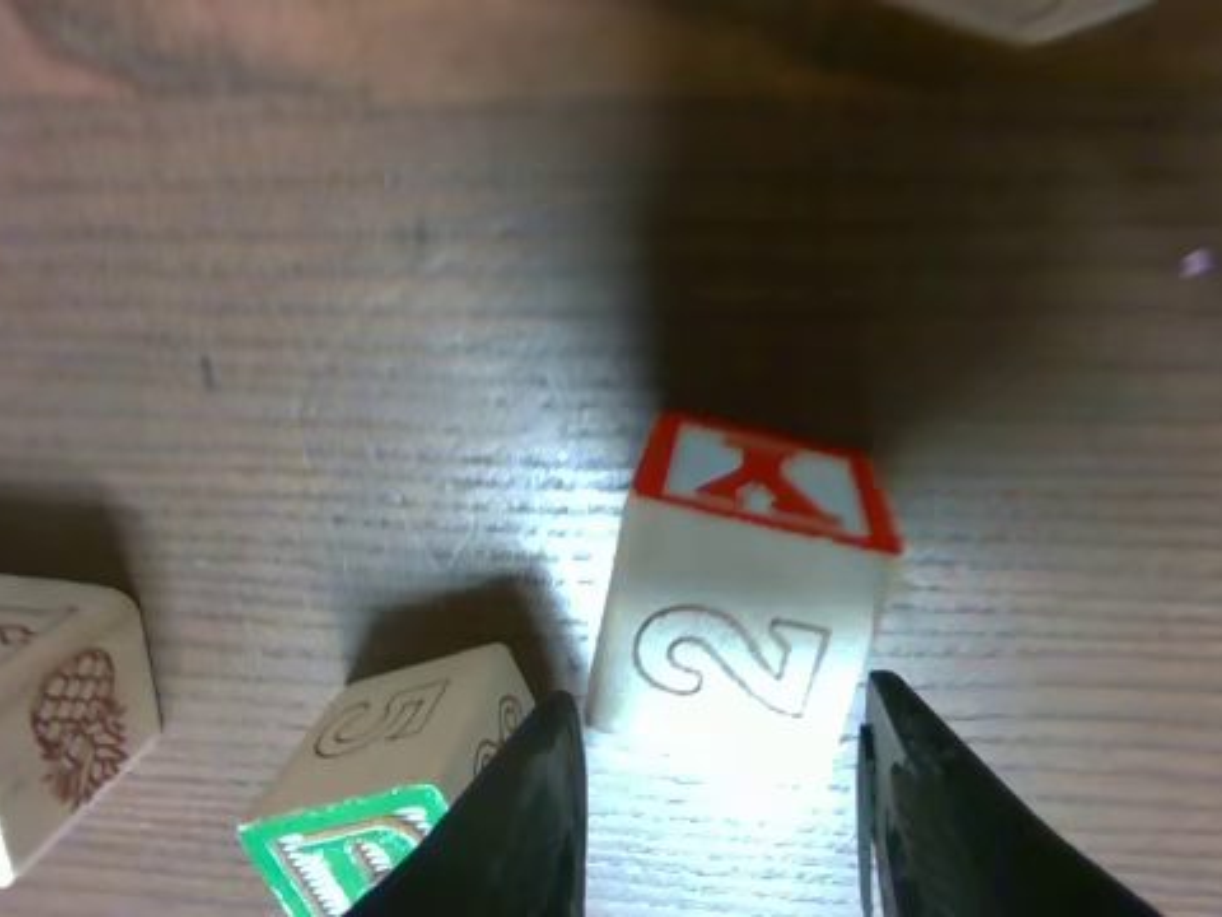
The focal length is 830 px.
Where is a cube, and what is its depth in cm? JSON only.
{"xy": [29, 724], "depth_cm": 11.1}
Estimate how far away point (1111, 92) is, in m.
0.096
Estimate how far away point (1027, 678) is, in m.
0.123
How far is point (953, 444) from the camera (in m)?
0.112
